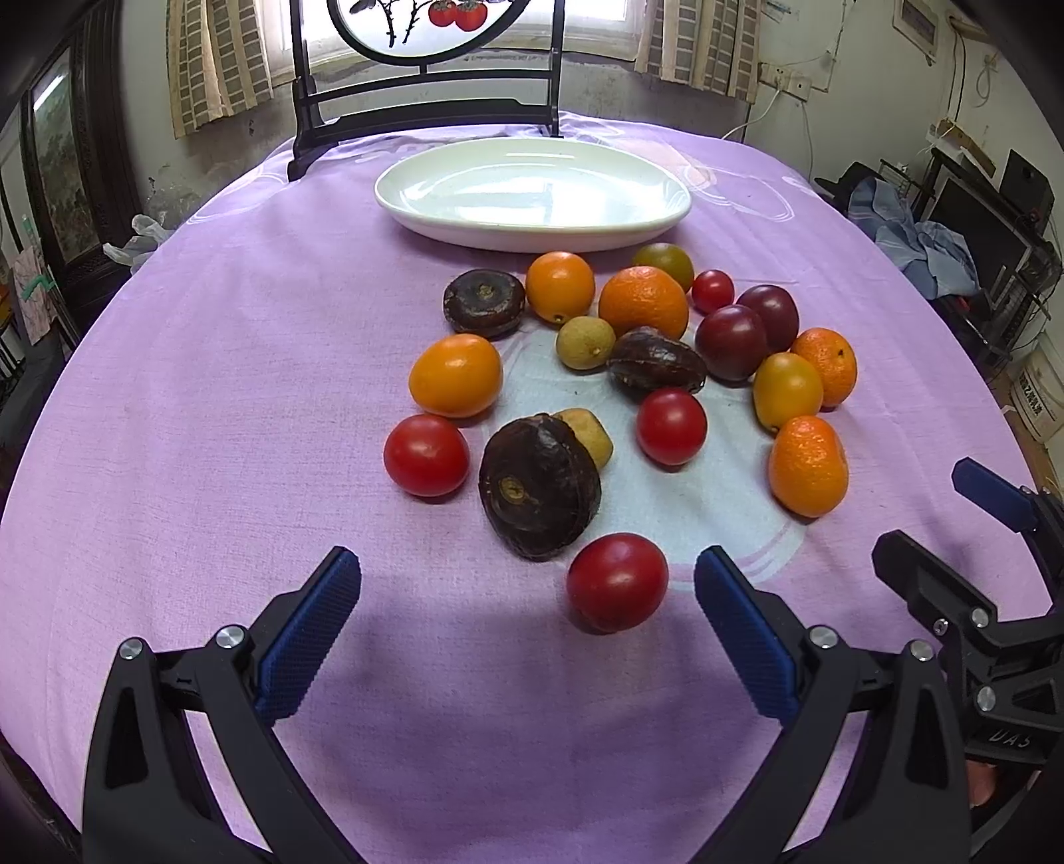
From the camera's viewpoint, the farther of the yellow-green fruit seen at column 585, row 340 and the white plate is the white plate.
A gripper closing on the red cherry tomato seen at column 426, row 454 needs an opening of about 0.03 m.
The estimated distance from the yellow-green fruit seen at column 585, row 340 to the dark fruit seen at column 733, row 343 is 0.07 m.
